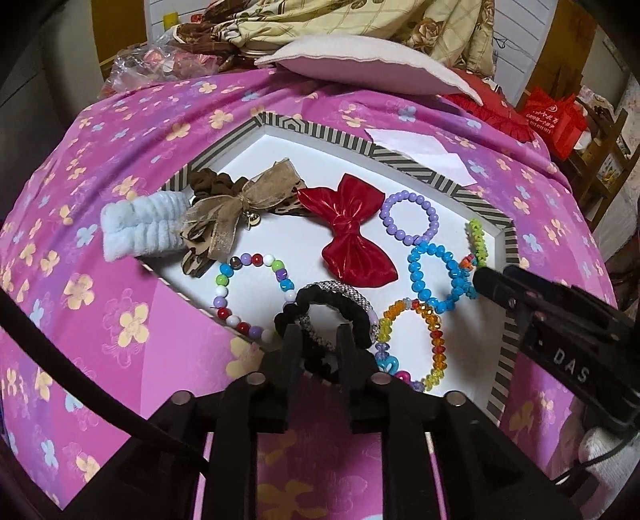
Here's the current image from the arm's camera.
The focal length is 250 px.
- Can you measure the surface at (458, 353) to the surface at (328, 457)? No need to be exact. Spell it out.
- one hundred thirty-one millimetres
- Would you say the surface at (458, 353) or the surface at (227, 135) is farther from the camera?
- the surface at (227, 135)
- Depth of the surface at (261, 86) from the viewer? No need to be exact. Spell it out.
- three hundred sixty-five millimetres
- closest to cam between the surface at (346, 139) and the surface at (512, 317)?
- the surface at (512, 317)
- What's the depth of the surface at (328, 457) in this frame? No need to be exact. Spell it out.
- one hundred thirty-three millimetres
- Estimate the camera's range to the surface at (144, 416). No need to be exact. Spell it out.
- one hundred twenty-six millimetres
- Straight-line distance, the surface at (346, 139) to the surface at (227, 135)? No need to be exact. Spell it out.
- one hundred thirty-three millimetres
